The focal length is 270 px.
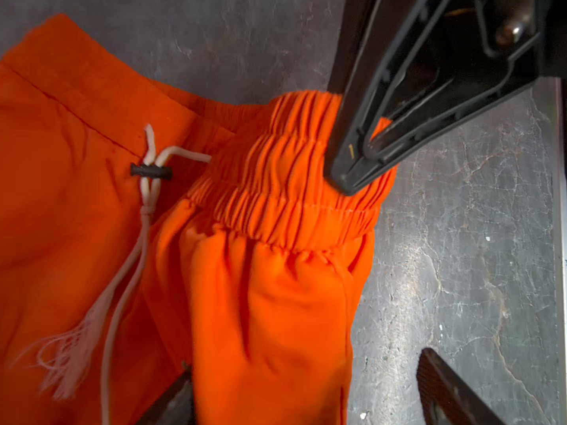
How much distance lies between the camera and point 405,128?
0.087 metres

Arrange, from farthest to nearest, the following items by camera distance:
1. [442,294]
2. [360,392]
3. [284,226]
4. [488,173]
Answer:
[488,173], [442,294], [360,392], [284,226]

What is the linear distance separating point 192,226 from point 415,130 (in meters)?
0.086

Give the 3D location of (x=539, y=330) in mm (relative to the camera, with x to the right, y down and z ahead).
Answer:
(242, 105, 223)

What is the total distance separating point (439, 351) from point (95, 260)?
0.276m

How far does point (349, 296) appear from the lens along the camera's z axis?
89 millimetres

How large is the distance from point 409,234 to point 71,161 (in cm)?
28.1

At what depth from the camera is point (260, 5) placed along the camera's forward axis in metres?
0.319

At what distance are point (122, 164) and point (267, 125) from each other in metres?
0.170

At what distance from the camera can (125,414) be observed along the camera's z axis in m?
0.183

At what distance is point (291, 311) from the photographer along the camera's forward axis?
3.13 inches

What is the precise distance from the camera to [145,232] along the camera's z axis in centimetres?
20.9

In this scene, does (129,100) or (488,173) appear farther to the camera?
(488,173)

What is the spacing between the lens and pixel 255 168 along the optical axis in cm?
8.7

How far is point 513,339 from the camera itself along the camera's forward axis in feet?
0.720

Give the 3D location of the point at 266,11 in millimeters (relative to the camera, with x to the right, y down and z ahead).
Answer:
(-17, -221, 317)

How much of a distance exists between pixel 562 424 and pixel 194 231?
1.092 ft

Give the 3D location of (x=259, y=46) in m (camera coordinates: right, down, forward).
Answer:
(-0.024, -0.173, 0.301)

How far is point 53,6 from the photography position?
299 mm

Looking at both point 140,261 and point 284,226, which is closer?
point 284,226

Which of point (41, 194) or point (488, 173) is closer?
point (41, 194)

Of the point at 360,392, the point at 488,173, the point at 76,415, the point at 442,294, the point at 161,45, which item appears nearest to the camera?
the point at 76,415

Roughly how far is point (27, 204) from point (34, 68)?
0.097m
